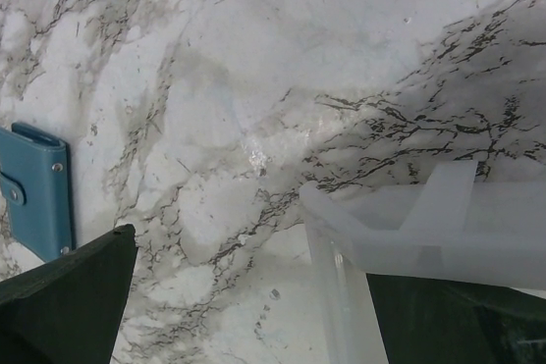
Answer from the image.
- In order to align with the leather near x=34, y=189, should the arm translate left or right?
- To line up with the leather near x=34, y=189, the gripper must shift left.
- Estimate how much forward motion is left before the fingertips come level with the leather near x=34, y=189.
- Moving straight along its axis, the tool tip reaches the level of the leather near x=34, y=189 after 11 cm.
